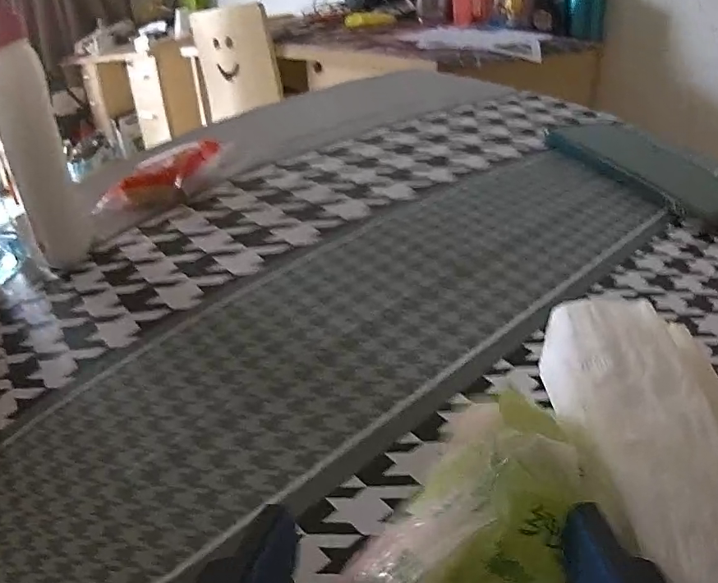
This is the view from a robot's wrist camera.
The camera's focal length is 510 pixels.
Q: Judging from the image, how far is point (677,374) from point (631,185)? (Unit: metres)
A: 0.219 meters
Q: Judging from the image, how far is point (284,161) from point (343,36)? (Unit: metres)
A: 0.694 meters
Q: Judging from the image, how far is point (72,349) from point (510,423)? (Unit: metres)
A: 0.202 meters
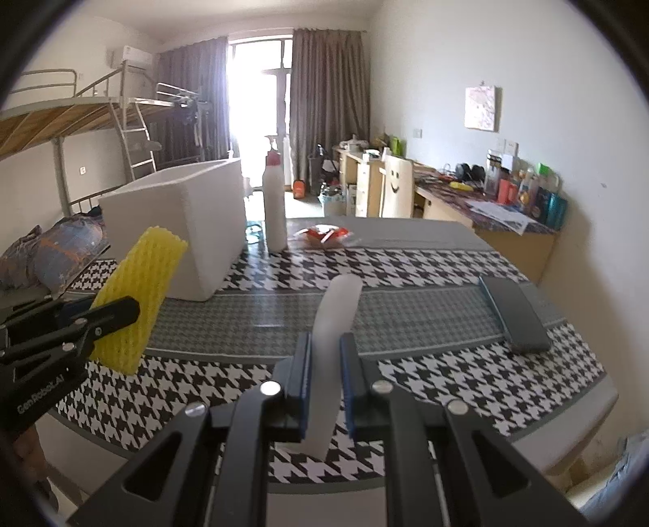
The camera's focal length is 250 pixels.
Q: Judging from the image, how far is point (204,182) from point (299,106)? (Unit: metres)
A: 3.598 meters
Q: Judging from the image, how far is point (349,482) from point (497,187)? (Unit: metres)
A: 1.263 meters
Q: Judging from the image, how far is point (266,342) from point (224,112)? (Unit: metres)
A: 3.814 meters
